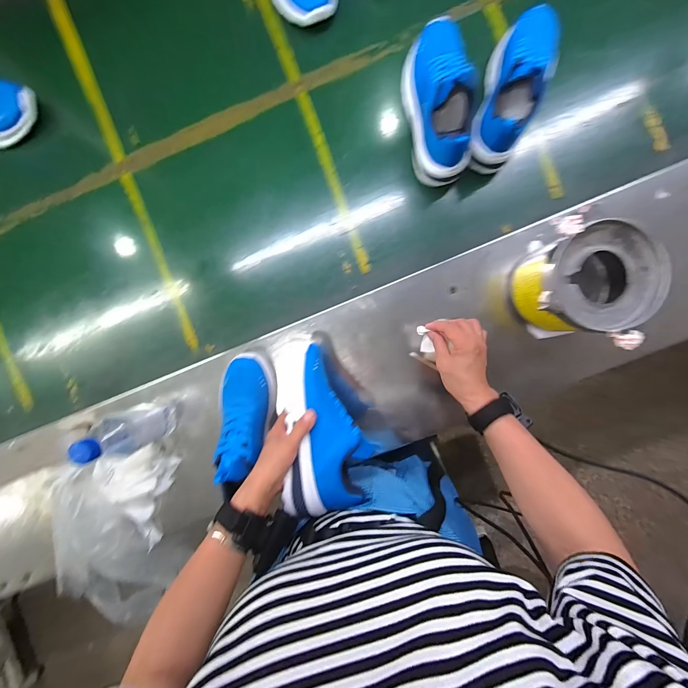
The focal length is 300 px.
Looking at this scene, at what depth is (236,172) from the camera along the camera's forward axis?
56.1 centimetres

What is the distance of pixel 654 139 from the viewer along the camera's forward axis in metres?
0.49

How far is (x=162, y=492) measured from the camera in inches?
20.90

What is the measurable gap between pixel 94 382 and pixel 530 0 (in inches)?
38.32

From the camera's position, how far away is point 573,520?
0.30 m

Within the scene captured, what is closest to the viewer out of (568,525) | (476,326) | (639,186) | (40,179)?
(568,525)

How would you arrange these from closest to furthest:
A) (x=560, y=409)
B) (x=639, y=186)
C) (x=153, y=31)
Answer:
1. (x=639, y=186)
2. (x=153, y=31)
3. (x=560, y=409)

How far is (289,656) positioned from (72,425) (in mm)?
533

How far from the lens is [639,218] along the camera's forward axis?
493 millimetres

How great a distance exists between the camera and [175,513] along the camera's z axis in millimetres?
554

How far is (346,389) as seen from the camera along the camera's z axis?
1.896ft

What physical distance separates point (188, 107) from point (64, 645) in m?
2.08

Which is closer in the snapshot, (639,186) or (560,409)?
(639,186)

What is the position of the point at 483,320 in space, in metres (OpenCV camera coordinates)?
(0.236, -0.040, 0.513)

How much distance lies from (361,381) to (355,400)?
0.08 meters

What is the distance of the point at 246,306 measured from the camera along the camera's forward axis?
547mm

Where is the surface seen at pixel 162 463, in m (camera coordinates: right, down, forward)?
(-0.316, 0.208, 0.529)

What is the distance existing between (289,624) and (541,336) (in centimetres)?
50.4

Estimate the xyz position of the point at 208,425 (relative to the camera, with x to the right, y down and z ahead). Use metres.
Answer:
(-0.241, 0.144, 0.540)

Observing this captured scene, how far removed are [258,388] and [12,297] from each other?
49.5cm

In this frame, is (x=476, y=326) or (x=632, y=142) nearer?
(x=476, y=326)

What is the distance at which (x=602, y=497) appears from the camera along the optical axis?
119.6 cm

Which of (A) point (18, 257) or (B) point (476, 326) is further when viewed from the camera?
(A) point (18, 257)
